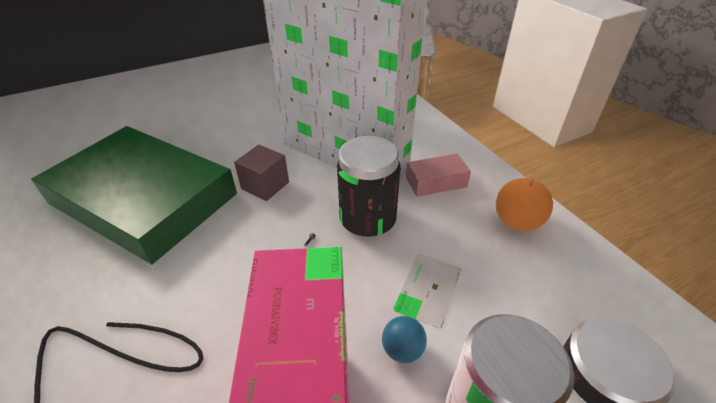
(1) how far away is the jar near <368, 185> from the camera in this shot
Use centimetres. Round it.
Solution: 46
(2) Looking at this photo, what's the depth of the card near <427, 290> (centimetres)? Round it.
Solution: 46
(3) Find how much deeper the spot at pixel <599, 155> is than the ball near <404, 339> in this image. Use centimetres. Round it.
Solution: 175
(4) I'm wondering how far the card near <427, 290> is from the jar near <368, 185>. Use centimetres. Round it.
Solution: 13
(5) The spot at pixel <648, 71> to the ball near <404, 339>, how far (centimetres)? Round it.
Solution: 267
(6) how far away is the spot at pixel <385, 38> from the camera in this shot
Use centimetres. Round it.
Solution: 45
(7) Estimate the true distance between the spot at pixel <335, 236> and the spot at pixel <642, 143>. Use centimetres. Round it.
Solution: 230
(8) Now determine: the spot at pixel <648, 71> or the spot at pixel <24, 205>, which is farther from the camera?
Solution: spot at pixel <648, 71>
